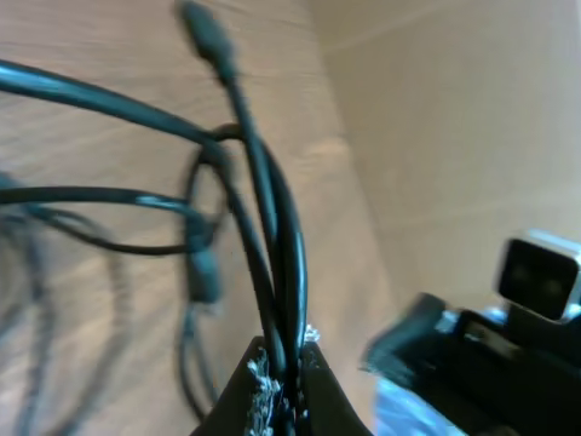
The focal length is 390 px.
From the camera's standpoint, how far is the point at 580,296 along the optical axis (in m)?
0.214

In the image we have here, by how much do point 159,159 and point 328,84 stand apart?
0.523 metres

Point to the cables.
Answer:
[254, 170]

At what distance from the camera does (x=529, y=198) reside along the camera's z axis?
71.8cm

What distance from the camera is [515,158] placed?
70.5 cm

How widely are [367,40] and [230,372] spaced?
2.089 feet

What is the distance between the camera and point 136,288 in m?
0.279

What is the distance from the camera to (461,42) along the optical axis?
677 mm

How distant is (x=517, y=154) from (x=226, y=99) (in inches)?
21.63

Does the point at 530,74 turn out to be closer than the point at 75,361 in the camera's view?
No

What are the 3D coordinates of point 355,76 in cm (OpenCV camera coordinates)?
(12.6, -27.4, 76.3)

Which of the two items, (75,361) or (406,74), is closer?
(75,361)

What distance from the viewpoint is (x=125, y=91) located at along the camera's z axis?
30.4cm

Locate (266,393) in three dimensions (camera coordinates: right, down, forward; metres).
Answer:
(-0.004, 0.030, 0.068)

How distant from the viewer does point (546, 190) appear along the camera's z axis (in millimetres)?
705

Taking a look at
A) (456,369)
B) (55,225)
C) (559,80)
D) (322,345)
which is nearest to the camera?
(55,225)

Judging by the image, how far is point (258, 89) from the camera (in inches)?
19.88

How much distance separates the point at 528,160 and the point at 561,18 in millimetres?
228
